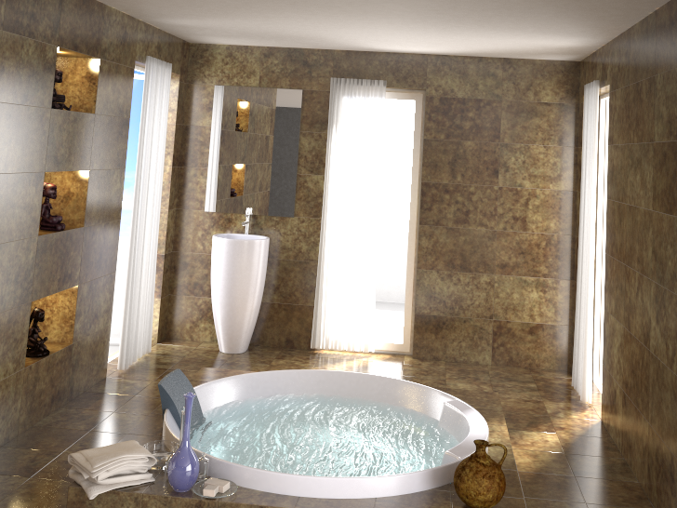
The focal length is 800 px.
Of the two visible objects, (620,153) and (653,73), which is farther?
(620,153)

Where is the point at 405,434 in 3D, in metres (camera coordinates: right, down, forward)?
(0.38, 0.99, 4.88)

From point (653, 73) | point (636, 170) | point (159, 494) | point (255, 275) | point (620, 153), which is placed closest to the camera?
point (159, 494)

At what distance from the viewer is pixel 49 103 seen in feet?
14.9

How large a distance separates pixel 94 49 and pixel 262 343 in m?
2.99

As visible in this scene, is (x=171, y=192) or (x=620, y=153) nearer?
(x=620, y=153)

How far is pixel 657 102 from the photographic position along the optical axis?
4113 millimetres

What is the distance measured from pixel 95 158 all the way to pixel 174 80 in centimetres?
166

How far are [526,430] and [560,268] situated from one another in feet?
5.80

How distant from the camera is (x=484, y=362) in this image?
6.83 metres

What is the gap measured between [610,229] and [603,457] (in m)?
1.35

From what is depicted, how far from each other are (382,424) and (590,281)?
6.04ft

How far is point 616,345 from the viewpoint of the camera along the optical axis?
5116mm

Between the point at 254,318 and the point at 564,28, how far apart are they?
3.39 metres

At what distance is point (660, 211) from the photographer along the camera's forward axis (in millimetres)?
4076

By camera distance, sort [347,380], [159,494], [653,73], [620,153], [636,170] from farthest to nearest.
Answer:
[347,380] > [620,153] > [636,170] > [653,73] > [159,494]

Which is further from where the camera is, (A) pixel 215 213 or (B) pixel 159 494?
(A) pixel 215 213

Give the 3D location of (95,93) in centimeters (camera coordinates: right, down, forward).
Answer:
(-157, -102, 514)

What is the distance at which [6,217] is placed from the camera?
4.29 m

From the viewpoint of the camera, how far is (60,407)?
5.30 meters

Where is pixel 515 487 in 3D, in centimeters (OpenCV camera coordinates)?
(84, 106, 410)

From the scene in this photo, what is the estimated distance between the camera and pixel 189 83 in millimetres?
6870

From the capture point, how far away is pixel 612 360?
206 inches
